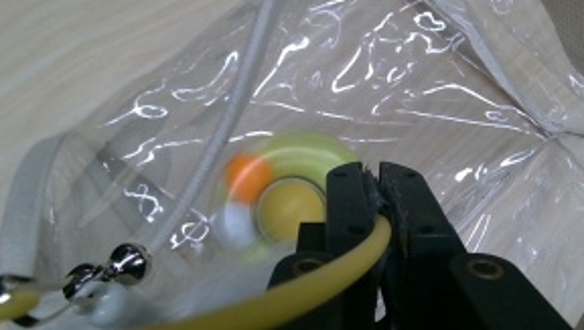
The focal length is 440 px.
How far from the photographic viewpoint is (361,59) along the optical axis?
29.9cm

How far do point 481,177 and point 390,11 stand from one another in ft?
0.430

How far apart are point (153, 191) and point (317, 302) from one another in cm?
22.9

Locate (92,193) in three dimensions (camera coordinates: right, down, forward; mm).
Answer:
(-120, 17, 277)

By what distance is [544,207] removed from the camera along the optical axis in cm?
28.0

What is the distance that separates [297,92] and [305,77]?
11 millimetres

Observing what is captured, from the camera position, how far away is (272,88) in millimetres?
295

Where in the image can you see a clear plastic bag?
[430,88]

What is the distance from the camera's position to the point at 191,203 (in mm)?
275

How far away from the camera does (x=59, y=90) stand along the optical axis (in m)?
0.292

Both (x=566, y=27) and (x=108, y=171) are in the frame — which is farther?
(x=108, y=171)

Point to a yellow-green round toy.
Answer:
[295,195]

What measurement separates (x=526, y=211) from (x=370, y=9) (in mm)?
175

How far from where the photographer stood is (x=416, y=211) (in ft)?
0.290

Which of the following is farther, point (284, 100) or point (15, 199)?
point (284, 100)

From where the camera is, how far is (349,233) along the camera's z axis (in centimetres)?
8.5

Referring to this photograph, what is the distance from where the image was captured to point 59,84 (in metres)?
0.293

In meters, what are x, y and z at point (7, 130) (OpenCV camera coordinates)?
(-0.173, -0.021, 0.286)
